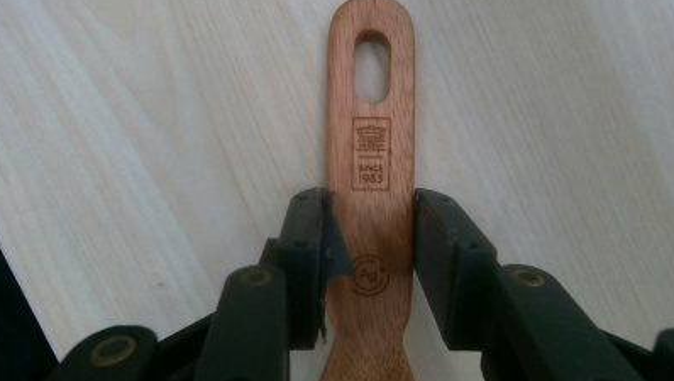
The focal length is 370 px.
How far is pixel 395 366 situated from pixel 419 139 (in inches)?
2.46

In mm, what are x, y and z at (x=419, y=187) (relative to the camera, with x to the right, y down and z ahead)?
(23, -1, 103)

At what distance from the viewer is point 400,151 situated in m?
0.090

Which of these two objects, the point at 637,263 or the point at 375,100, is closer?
the point at 375,100

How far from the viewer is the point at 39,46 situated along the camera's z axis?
10.6cm

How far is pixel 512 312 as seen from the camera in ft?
0.199

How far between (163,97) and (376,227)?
7.4cm

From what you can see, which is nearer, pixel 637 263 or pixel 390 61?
pixel 390 61

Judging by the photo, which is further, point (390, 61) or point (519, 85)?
point (519, 85)

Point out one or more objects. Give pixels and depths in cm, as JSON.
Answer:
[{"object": "wooden spatula", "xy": [373, 158], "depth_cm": 9.0}]

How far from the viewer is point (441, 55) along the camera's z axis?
4.32 inches

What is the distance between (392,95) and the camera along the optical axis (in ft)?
0.291

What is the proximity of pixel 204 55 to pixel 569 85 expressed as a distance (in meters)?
0.110

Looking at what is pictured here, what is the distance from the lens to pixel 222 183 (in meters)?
0.111

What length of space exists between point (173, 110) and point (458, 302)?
0.093 m

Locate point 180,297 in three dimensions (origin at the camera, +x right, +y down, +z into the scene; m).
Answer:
(-0.049, 0.033, 0.113)

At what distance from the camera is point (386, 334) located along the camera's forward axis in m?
0.090

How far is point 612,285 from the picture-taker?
11.7 centimetres
